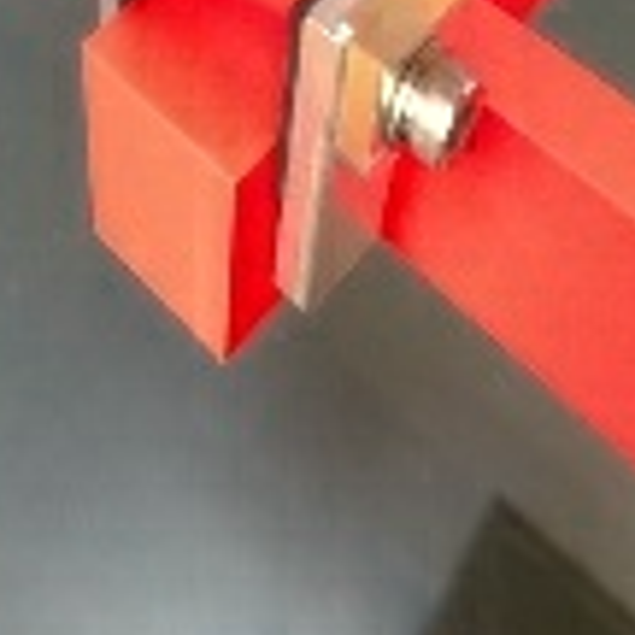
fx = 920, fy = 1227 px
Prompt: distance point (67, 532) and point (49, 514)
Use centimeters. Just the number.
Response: 0.7

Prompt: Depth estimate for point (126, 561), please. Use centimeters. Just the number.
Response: 25.0

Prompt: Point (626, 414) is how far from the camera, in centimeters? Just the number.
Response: 15.1

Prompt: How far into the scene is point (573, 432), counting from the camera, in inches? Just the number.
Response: 10.2

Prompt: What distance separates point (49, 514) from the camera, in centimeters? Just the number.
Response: 25.4

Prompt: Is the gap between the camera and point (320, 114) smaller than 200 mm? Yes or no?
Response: yes

